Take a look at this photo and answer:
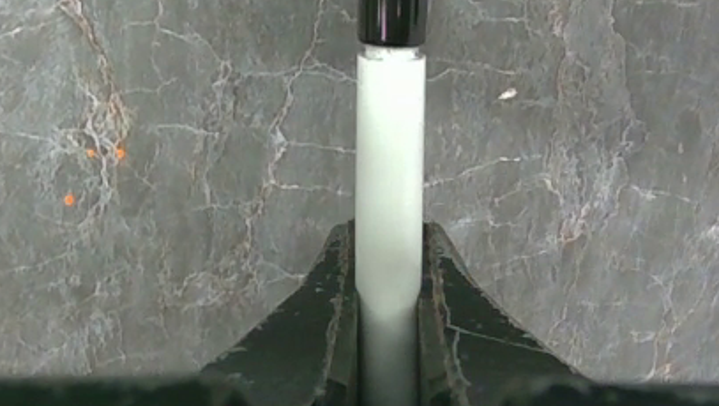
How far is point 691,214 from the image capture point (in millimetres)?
262

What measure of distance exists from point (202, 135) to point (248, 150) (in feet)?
0.040

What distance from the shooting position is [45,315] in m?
0.184

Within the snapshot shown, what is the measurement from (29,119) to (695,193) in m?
0.210

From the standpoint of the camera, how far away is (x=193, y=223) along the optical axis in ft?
0.628

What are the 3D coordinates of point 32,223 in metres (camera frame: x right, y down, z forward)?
(-0.073, 0.004, 0.176)

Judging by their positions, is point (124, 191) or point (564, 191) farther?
point (564, 191)

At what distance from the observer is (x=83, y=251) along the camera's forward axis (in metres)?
0.183

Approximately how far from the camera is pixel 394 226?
10.3cm

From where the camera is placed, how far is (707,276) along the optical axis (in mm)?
275

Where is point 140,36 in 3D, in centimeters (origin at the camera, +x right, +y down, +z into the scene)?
(-4.9, -3.8, 17.3)

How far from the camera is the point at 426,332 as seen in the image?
9.5cm

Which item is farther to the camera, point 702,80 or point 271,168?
point 702,80

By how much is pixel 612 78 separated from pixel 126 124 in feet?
0.470

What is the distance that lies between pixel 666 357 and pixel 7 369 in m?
0.217

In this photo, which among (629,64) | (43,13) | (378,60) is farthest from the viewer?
(629,64)

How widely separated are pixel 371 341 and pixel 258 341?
1.3 centimetres

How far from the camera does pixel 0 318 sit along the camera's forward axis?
0.591ft

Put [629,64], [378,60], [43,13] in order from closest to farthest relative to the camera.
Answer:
[378,60], [43,13], [629,64]

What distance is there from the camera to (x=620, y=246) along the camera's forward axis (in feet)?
0.829

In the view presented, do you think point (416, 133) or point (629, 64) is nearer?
point (416, 133)

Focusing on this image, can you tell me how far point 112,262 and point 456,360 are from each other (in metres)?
0.125

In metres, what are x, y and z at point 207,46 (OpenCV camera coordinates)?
(-0.035, -0.037, 0.179)
